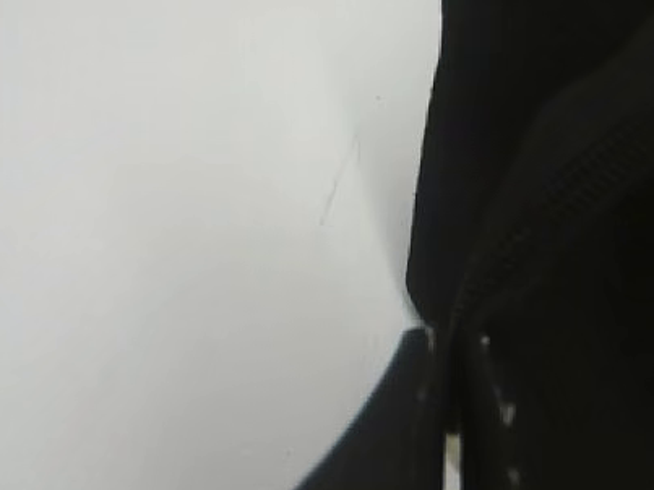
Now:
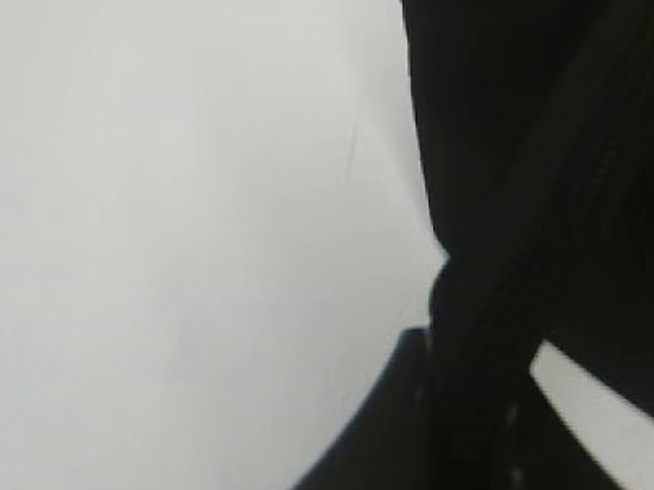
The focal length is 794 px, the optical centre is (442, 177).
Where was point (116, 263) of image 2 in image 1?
[51, 278]
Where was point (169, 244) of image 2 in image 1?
[115, 265]
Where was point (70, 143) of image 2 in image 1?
[25, 146]
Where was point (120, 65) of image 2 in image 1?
[96, 77]
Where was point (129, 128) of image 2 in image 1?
[93, 141]
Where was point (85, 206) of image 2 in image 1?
[28, 213]
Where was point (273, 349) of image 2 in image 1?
[211, 394]
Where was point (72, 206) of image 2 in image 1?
[14, 211]
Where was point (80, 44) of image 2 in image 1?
[57, 50]
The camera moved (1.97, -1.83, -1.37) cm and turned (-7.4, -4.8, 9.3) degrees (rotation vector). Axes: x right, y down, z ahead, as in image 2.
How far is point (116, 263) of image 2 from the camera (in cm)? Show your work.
Same point in image 1: (51, 278)
Lens distortion: small
With the camera's turn undone = (51, 278) rotated by (7.4, 4.8, -9.3) degrees = (147, 227)
Disparity in y = 227 - 263 = -36 px
Pixels from centre = 227 - 177 = 50 px
Depth = (focal length * move down - pixels from centre * move ahead) / disparity = (794 * (-1.83) - 50 * (-1.37)) / (-36) = (-1453.02 - (-68.5)) / (-36) = -1384.52 / (-36) = 38.5 cm
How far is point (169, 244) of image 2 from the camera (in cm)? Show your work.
Same point in image 1: (115, 265)
Lens distortion: small
With the camera's turn undone = (115, 265) rotated by (7.4, 4.8, -9.3) degrees = (202, 206)
Disparity in y = 206 - 244 = -38 px
Pixels from centre = 206 - 177 = 29 px
Depth = (focal length * move down - pixels from centre * move ahead) / disparity = (794 * (-1.83) - 29 * (-1.37)) / (-38) = (-1453.02 - (-39.73)) / (-38) = -1413.29 / (-38) = 37.2 cm
